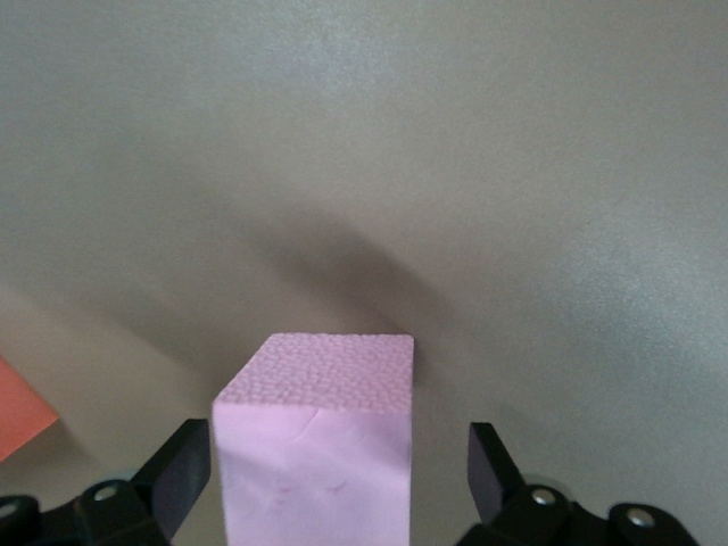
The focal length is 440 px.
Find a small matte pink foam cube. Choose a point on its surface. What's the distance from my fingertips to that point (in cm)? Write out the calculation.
Where the fingertips would meet: pixel (339, 444), depth: about 16.4 cm
Small matte pink foam cube: pixel (312, 421), depth: about 12.8 cm
Forward = object depth - fingertip depth = 12.8 - 16.4 = -3.6 cm
Right of the fingertips: about -0.6 cm
Down from the fingertips: about -2.0 cm
Straight-line distance = sqrt(forward^2 + right^2 + down^2) = sqrt((-3.6)^2 + (-0.6)^2 + (-2.0)^2) = 4.2 cm
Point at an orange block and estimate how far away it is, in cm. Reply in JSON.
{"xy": [26, 414], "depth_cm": 19.8}
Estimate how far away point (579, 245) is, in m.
0.165
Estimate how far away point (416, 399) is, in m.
0.189
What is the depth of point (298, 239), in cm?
17.4
